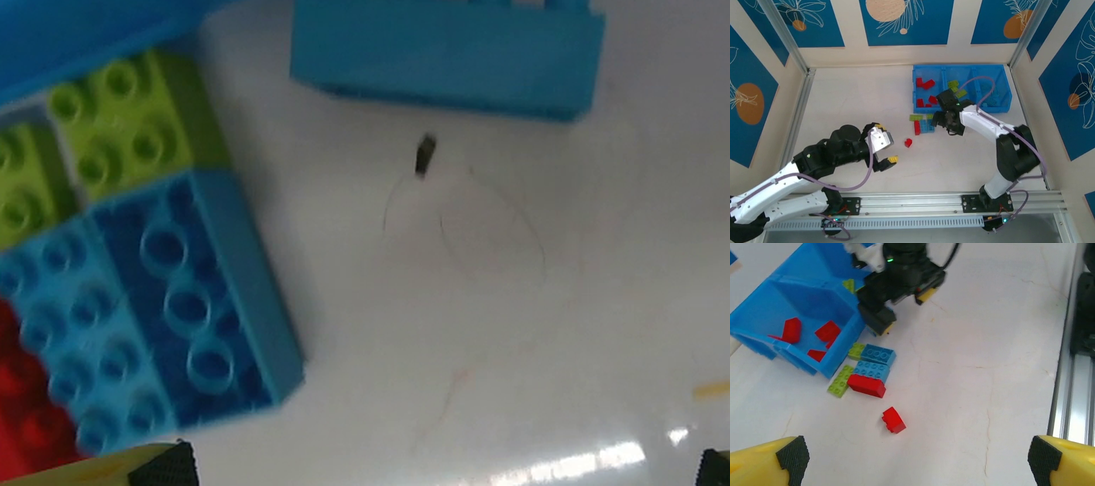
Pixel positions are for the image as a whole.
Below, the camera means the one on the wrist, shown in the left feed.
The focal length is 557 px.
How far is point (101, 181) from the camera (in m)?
0.136
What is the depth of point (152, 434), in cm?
15.1
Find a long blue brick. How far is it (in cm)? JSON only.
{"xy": [448, 38], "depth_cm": 11.2}
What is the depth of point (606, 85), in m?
0.137
